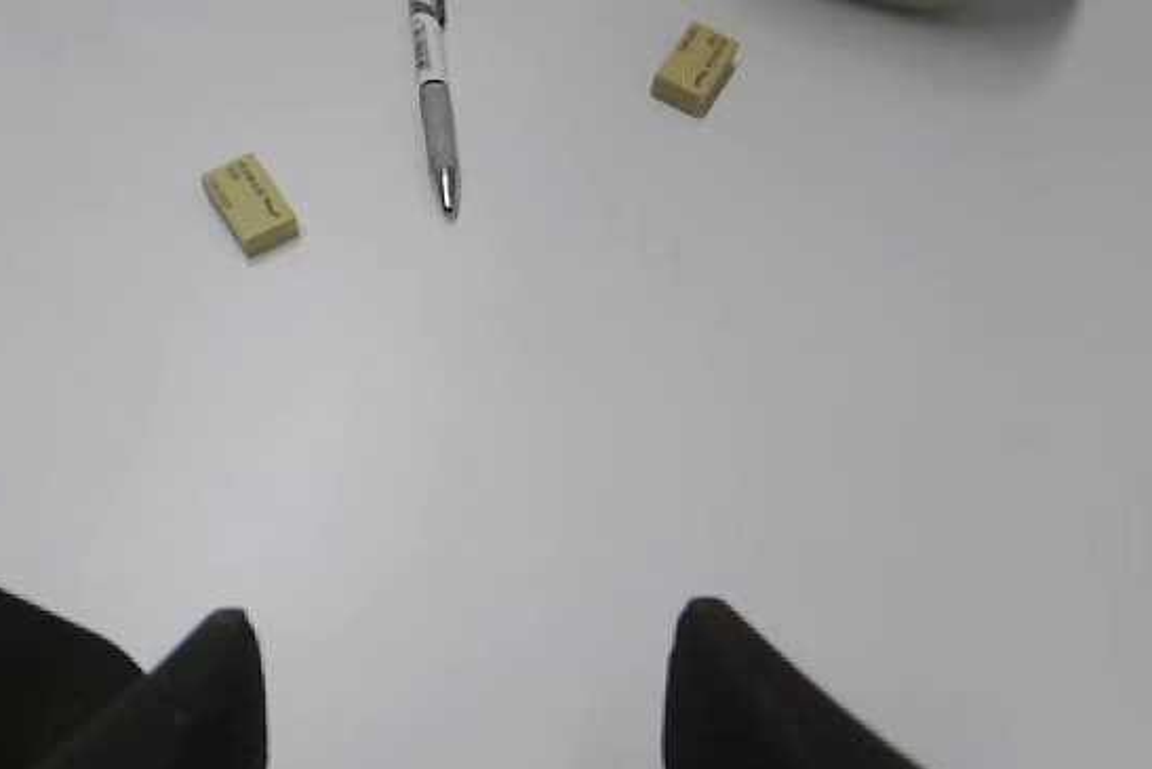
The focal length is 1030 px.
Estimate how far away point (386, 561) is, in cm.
32.9
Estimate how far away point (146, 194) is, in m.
0.373
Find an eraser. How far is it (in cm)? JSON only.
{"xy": [260, 220], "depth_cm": 36.0}
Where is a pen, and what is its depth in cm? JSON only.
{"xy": [428, 43], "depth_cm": 39.5}
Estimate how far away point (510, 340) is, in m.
0.360
